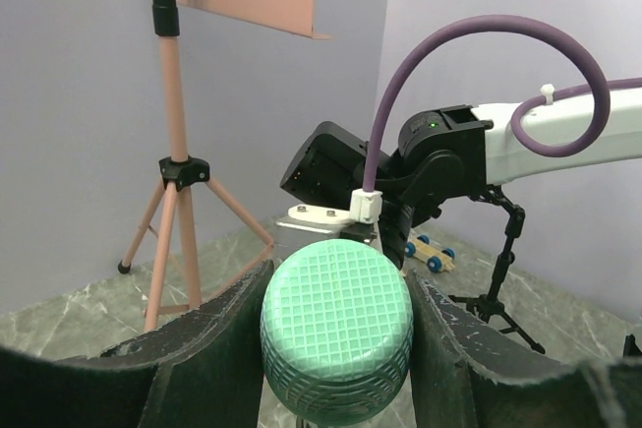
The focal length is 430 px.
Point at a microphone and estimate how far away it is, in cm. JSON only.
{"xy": [335, 321], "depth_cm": 9.8}
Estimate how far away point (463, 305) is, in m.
0.710
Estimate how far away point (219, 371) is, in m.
0.085
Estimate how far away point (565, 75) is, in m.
0.753
